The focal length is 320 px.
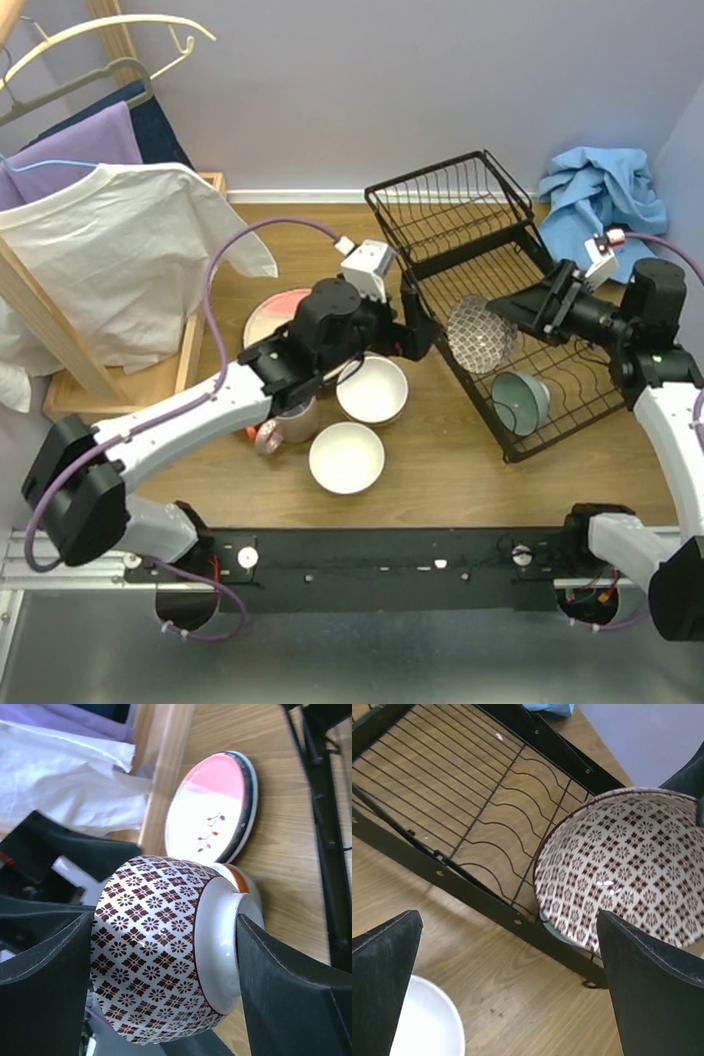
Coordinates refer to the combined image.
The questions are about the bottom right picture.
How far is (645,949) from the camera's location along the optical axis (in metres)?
0.098

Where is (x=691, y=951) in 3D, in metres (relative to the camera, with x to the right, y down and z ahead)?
(0.271, 0.119, 0.539)

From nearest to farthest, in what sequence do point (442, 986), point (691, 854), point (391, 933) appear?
point (391, 933) → point (691, 854) → point (442, 986)

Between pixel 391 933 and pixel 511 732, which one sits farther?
pixel 511 732

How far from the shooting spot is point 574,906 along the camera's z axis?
0.226 meters

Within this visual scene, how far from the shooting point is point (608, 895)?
233mm

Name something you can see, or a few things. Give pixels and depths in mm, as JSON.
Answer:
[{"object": "bowl", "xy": [639, 867], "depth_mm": 226}]

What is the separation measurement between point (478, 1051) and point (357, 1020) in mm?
279

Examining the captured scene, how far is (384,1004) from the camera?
0.111 metres

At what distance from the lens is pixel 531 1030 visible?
37.0cm

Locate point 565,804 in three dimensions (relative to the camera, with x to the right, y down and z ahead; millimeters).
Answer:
(58, -118, 505)

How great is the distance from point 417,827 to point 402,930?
28.6cm

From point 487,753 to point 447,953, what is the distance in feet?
0.975

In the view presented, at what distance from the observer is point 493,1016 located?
0.355 meters

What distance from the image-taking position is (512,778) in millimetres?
486

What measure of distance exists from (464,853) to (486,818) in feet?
0.212

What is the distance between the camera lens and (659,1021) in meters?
0.085

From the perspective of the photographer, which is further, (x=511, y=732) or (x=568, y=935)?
(x=511, y=732)
